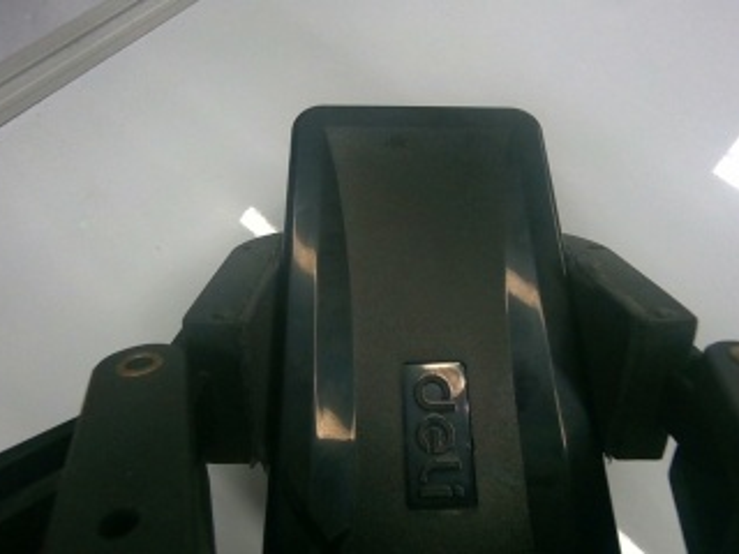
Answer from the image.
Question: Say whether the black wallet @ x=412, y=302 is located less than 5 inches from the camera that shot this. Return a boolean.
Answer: No black wallet in view

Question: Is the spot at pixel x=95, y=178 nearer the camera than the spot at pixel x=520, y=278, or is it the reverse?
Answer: spot at pixel x=520, y=278

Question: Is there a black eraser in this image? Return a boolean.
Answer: True

